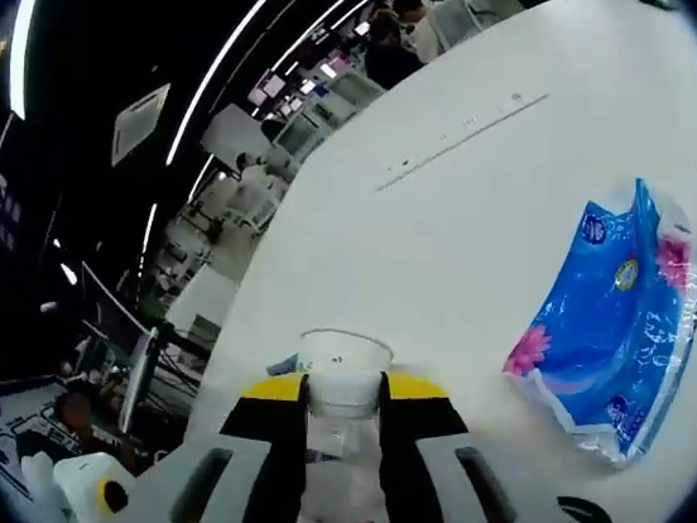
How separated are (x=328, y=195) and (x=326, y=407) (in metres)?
0.49

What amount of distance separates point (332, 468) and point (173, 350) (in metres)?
1.93

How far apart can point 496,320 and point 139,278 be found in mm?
5813

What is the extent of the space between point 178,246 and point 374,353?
5.68m

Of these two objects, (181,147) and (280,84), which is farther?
(181,147)

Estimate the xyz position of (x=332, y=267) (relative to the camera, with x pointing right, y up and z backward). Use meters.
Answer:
(-0.022, -0.008, -0.365)

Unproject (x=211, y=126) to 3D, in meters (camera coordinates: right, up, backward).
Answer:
(-2.766, 2.725, -4.374)

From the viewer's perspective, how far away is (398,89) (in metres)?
0.71

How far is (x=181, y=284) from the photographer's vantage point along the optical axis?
4596mm

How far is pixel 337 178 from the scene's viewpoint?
1.895 ft

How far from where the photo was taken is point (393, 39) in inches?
54.63

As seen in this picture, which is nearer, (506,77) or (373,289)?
(373,289)

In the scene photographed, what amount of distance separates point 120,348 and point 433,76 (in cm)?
121.6

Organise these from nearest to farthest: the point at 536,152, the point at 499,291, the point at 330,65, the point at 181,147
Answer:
1. the point at 499,291
2. the point at 536,152
3. the point at 330,65
4. the point at 181,147

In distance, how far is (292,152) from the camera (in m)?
2.64

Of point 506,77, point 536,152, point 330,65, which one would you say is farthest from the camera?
point 330,65

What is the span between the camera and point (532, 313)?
0.460 feet

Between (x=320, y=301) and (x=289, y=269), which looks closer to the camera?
(x=320, y=301)

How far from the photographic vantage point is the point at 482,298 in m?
0.18

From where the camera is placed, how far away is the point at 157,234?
14.363ft

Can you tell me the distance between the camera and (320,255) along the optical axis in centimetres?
41.4

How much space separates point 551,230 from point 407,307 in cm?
13.8

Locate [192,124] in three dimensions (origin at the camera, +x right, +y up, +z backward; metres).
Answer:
(-3.179, 2.801, -4.230)
